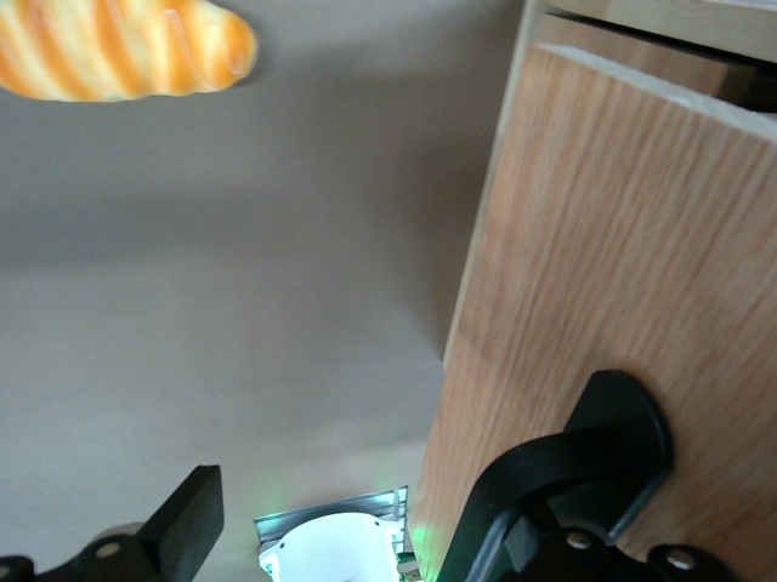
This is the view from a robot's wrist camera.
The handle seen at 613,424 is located 3.3 inches from the end effector's fingertips.
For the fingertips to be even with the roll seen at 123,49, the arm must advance 3.8 inches.
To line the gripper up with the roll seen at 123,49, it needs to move 4.7 inches left.
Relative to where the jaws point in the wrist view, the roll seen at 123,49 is 6.4 inches up.
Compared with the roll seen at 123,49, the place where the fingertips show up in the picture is lower.
